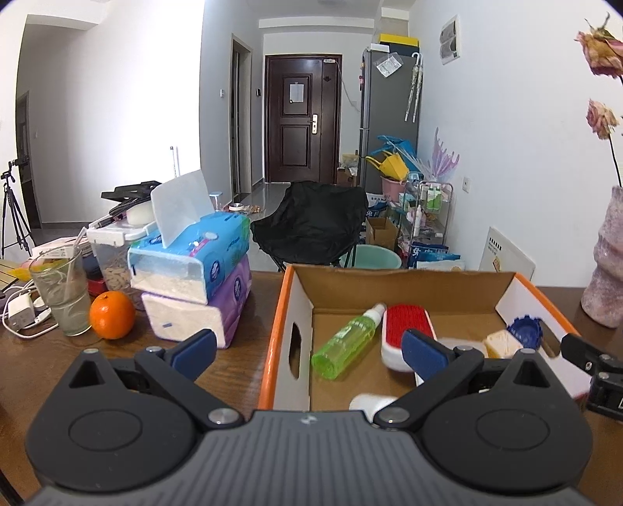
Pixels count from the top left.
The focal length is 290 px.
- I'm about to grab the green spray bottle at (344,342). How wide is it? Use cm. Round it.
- Something like 3 cm.
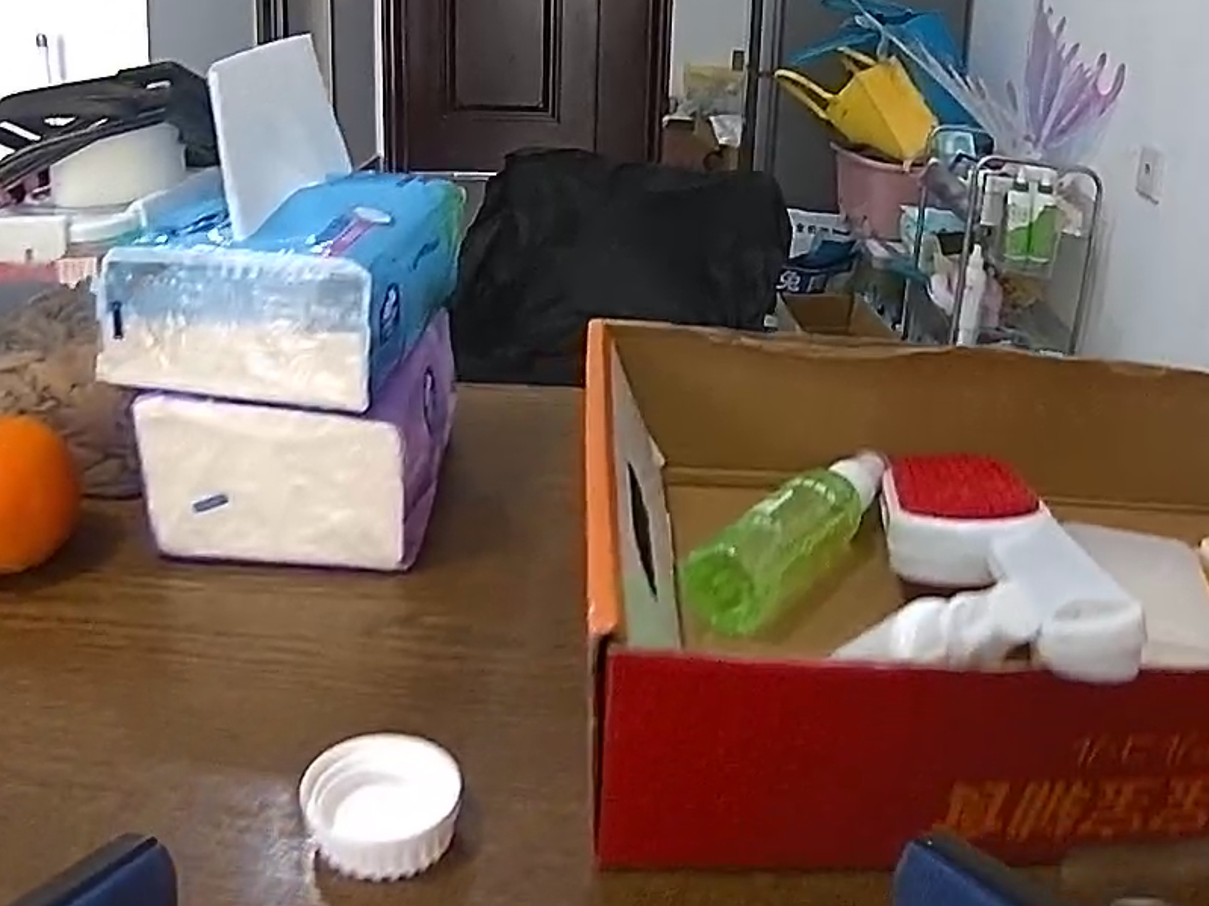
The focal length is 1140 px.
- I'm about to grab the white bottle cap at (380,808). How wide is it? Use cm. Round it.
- Something like 4 cm.
